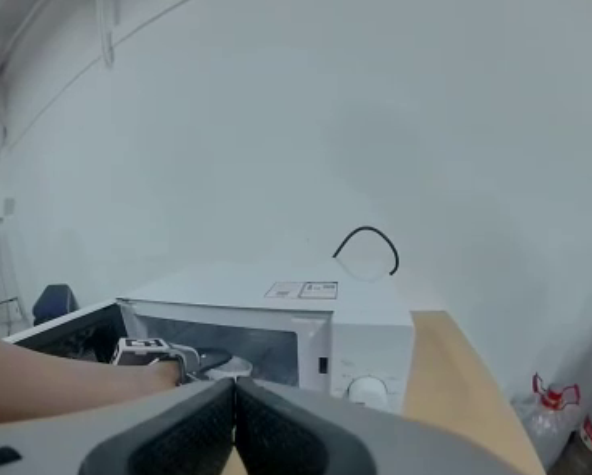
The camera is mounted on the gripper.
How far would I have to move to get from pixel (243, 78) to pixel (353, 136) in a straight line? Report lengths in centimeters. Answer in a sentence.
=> The vector from pixel (243, 78) to pixel (353, 136) has a length of 42.3 centimeters.
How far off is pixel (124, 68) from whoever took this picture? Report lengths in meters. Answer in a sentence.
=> The camera is separated from pixel (124, 68) by 0.827 meters.
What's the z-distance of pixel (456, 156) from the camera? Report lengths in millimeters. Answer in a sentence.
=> Pixel (456, 156) has a depth from the camera of 676 millimeters.
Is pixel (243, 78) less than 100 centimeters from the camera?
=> Yes.
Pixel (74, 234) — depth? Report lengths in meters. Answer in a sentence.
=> Relative to the camera, pixel (74, 234) sits at a depth of 1.005 meters.
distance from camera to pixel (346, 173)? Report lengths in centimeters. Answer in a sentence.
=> Pixel (346, 173) sits 74.1 centimeters from the camera.
